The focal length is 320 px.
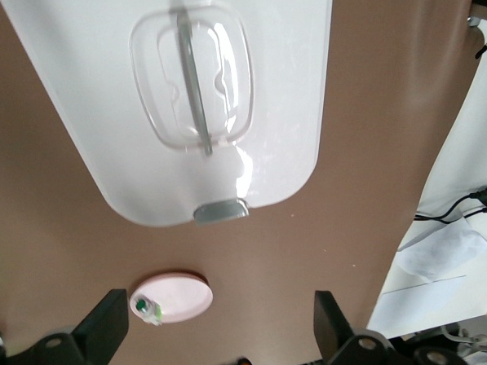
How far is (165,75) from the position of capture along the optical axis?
262 mm

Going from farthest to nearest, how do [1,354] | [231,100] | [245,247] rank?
[245,247], [231,100], [1,354]

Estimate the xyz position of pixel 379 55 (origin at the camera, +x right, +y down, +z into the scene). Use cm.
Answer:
(19.4, -18.2, 45.3)

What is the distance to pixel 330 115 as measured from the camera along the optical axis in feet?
1.648

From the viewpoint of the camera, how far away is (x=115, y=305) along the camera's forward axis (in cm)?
13.4

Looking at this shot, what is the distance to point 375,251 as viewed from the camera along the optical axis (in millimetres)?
787

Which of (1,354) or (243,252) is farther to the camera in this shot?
(243,252)

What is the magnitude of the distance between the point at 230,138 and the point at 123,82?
0.356 ft

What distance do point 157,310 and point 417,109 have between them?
0.678 m

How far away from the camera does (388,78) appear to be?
1.578 ft

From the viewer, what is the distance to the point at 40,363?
93mm

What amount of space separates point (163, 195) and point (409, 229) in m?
0.653

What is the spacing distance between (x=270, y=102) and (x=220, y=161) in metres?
0.078

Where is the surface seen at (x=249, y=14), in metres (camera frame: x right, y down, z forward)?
(0.004, -0.129, 0.245)

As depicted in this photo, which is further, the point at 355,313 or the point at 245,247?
the point at 355,313

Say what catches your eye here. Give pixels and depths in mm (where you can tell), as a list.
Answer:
- small clear-and-green switch [143,307]
- pink plate [173,297]: 717 mm

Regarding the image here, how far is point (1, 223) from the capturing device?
1.650 ft

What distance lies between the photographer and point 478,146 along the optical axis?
62.4 centimetres
